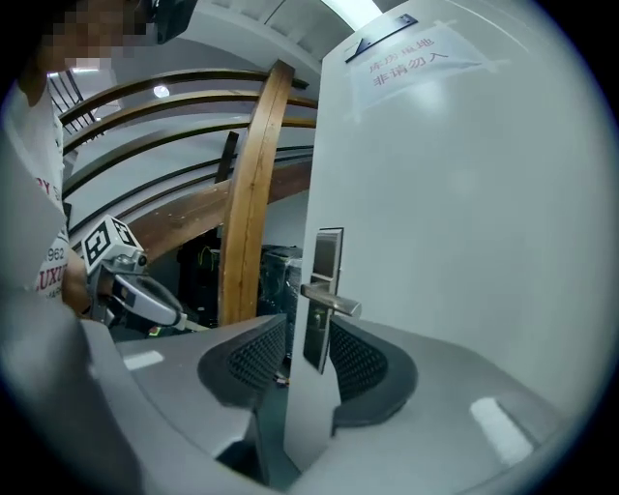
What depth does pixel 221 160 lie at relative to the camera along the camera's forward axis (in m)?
1.613

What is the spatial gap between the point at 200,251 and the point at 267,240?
36.25 inches

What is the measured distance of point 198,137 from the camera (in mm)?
1424

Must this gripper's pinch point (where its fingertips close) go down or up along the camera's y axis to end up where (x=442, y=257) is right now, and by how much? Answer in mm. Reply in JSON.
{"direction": "up", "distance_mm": 38}

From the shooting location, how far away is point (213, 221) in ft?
2.038

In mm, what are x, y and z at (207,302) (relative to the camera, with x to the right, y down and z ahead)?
(-794, 438, 972)

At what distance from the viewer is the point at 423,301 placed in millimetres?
165

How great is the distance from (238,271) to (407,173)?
623 millimetres

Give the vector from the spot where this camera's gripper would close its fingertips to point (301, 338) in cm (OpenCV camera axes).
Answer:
(-1.3, 19.3, 24.4)

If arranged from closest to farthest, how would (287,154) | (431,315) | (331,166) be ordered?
(431,315), (331,166), (287,154)

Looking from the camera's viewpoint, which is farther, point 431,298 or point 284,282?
point 284,282

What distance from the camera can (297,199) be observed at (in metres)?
2.023

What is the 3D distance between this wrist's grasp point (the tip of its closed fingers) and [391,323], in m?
0.175

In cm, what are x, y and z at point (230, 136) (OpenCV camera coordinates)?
(-111.7, -157.0, 165.5)

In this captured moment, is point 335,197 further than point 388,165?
Yes

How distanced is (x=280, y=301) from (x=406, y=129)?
1134mm

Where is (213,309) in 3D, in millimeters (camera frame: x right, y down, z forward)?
(-754, 502, 981)

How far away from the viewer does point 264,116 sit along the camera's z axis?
22.81 inches

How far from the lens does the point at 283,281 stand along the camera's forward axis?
1.041 metres

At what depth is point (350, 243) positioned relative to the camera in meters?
0.273

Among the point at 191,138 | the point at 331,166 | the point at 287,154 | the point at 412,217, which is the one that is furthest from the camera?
the point at 287,154

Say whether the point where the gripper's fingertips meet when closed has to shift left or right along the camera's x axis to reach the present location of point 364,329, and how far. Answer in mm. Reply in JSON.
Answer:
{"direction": "right", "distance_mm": 41}

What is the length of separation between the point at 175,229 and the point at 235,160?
1.694 meters

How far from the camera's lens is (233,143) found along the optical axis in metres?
1.689

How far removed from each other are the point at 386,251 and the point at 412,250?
4.1cm

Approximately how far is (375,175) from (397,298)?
0.216 metres
